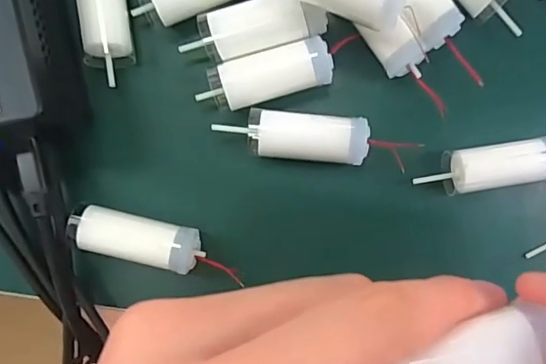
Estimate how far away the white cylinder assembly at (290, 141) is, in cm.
23.3
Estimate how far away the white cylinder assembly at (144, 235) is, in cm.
22.9
